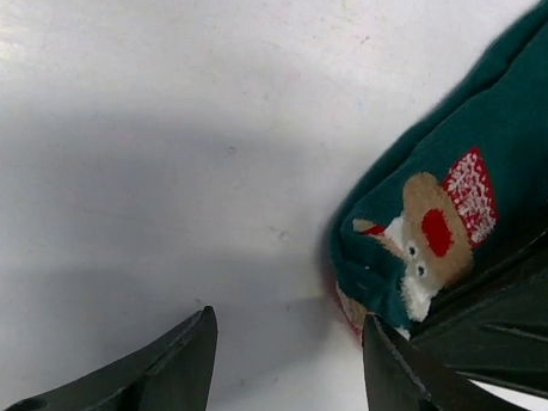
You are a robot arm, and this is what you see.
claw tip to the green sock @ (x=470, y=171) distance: 0.10 metres
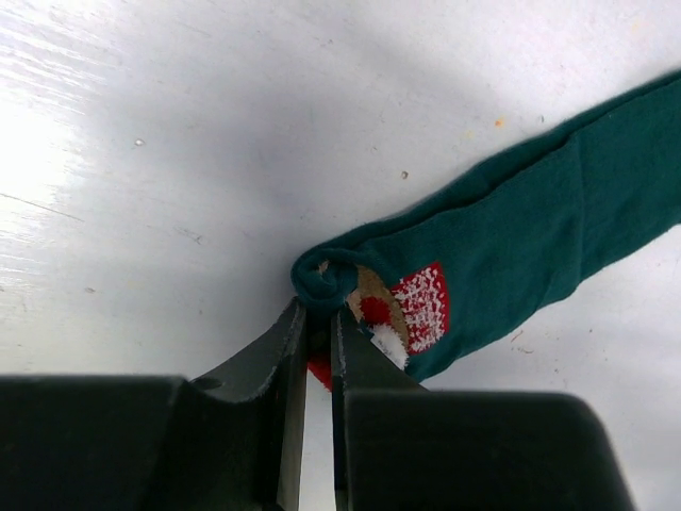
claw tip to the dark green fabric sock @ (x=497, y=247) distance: 0.08 metres
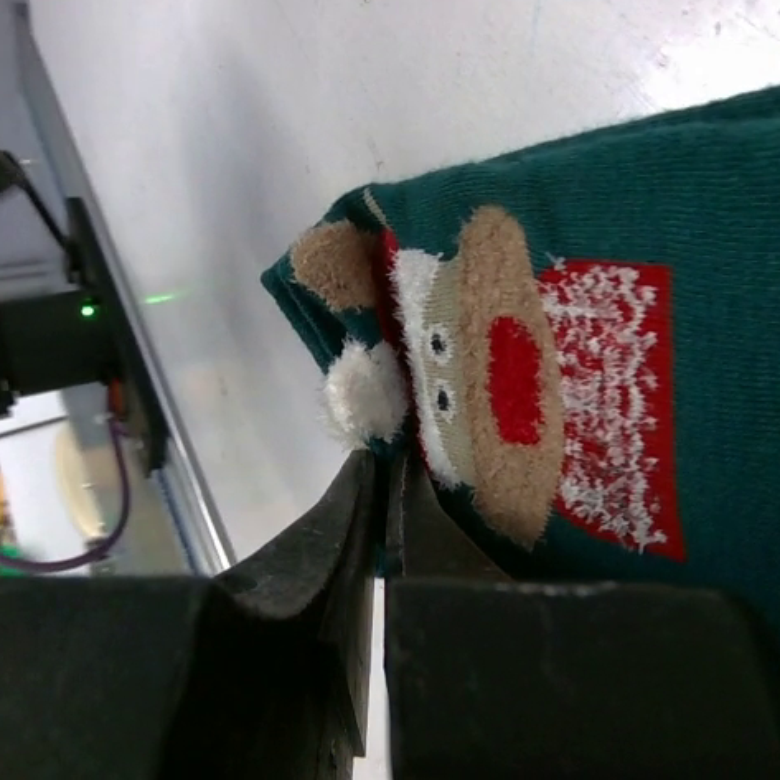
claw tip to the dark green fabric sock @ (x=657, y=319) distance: 0.08 metres
